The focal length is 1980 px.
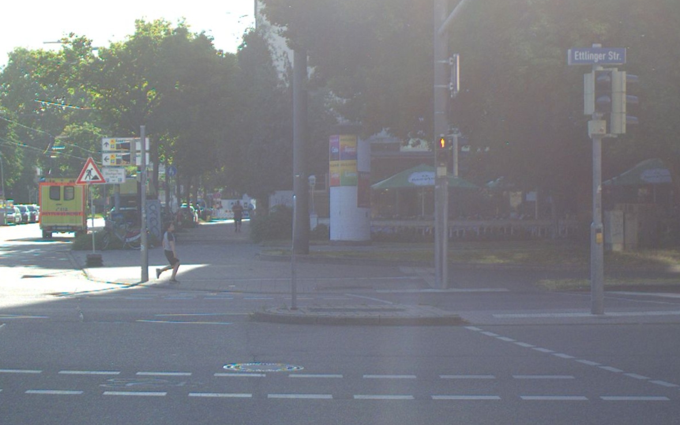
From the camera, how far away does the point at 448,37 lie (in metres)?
45.5

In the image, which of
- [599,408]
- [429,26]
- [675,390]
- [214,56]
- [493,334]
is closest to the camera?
[599,408]

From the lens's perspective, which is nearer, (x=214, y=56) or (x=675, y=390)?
(x=675, y=390)

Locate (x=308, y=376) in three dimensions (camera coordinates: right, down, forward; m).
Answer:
(-0.29, 1.51, 18.29)

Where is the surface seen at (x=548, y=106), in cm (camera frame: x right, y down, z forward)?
(505, -254, 4800)

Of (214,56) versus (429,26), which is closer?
(429,26)

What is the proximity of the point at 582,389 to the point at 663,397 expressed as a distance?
85 centimetres

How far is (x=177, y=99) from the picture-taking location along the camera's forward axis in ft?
251

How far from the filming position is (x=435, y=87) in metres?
45.3

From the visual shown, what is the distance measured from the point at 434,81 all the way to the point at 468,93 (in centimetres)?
360

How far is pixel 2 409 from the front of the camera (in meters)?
15.0

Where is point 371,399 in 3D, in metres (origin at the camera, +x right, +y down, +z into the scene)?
(0.26, 1.54, 16.41)

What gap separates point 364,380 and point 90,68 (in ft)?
203

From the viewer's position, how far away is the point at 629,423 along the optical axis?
48.9 ft

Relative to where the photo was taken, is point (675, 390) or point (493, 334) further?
point (493, 334)

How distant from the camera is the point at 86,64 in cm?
7862

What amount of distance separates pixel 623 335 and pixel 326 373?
215 inches

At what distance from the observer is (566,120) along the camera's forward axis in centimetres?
4792

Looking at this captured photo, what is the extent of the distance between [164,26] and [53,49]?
4.59 m

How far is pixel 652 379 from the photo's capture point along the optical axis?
1826 cm

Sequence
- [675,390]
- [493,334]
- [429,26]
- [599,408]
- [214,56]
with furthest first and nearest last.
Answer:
1. [214,56]
2. [429,26]
3. [493,334]
4. [675,390]
5. [599,408]

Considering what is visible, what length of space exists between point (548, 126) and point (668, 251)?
13.9 ft

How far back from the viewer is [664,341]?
2208cm
